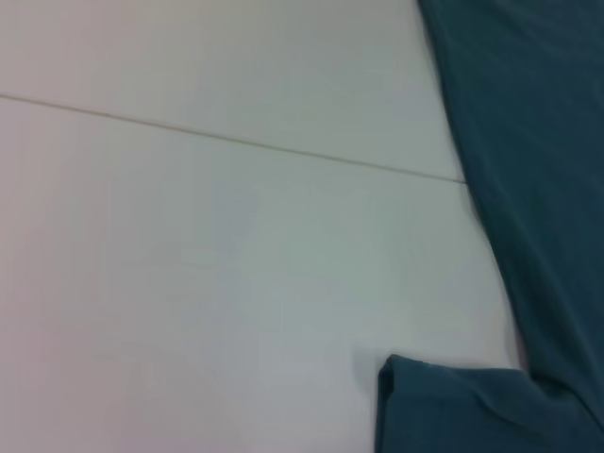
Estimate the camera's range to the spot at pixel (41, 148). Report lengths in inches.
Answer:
About 10.8 in.
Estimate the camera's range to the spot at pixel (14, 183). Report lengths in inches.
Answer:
About 10.2 in.
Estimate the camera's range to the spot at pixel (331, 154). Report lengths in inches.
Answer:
About 12.7 in.
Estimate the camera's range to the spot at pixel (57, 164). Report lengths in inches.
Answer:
About 10.7 in.
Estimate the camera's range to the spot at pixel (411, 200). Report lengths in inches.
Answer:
About 12.4 in.
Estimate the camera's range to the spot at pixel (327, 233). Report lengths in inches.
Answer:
About 11.2 in.
